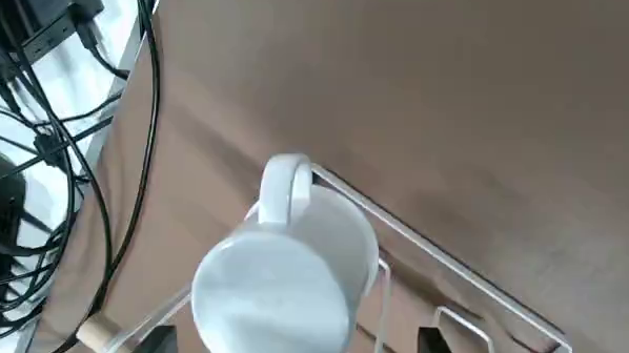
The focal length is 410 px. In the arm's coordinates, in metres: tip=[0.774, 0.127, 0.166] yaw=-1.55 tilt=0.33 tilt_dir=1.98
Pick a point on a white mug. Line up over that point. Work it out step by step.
White mug: at (283, 295)
Going straight down, the gripper lands at: (299, 333)
Gap right in the picture ≈ -0.006 m
Gap up in the picture ≈ 0.015 m
Picture right, in the arm's axes = (cos(yaw), sin(yaw)) = (cos(-1.55), sin(-1.55)) = (0.021, -1.000)
Picture up, in the arm's axes = (-sin(yaw), cos(yaw)) = (1.000, 0.021)
Move = gap right * picture right + gap up * picture up = -0.006 * (0.021, -1.000) + 0.015 * (1.000, 0.021) = (0.015, 0.006) m
New position = tip + move = (0.774, 0.127) + (0.015, 0.006) = (0.789, 0.133) m
Distance to move = sqrt(0.015^2 + 0.006^2) = 0.016 m
Lined up before moving (within 0.02 m)? 0.016 < 0.02, so yes
